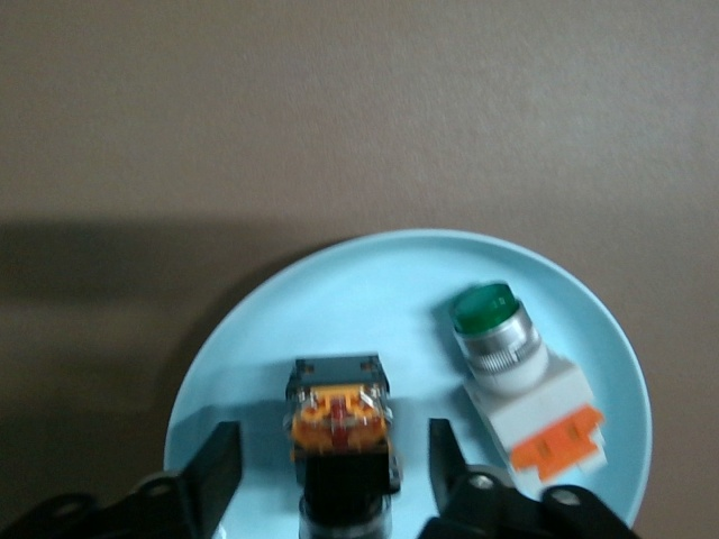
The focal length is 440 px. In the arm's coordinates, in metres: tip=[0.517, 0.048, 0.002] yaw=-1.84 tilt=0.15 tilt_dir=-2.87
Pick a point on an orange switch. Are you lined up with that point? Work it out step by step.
Orange switch: at (342, 421)
Spot straight below the gripper: (336, 438)
Error right in the picture ≈ 0.002 m
Error up in the picture ≈ 0.019 m
Picture right, in the arm's axes = (cos(yaw), sin(yaw)) = (cos(-1.84), sin(-1.84)) = (-0.266, -0.964)
Picture up, in the arm's axes = (-sin(yaw), cos(yaw)) = (0.964, -0.266)
Move = error right · picture right + error up · picture up = 0.002 · (-0.266, -0.964) + 0.019 · (0.964, -0.266) = (0.018, -0.007) m
Goal = tip + move = (0.517, 0.048) + (0.018, -0.007) = (0.535, 0.041) m
Length of the move = √(0.018² + (-0.007)²) = 0.019 m
Lined up (within 0.02 m)? 0.019 < 0.02, so yes
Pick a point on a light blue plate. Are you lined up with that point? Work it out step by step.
Light blue plate: at (370, 292)
Spot straight below the gripper: (336, 438)
Error right in the picture ≈ 0.014 m
Error up in the picture ≈ 0.056 m
Picture right, in the arm's axes = (cos(yaw), sin(yaw)) = (cos(-1.84), sin(-1.84)) = (-0.266, -0.964)
Picture up, in the arm's axes = (-sin(yaw), cos(yaw)) = (0.964, -0.266)
Move = error right · picture right + error up · picture up = 0.014 · (-0.266, -0.964) + 0.056 · (0.964, -0.266) = (0.050, -0.028) m
Goal = tip + move = (0.517, 0.048) + (0.050, -0.028) = (0.567, 0.020) m
Length of the move = √(0.050² + (-0.028)²) = 0.057 m
Lined up (within 0.02 m)? 0.057 ≥ 0.02, so no
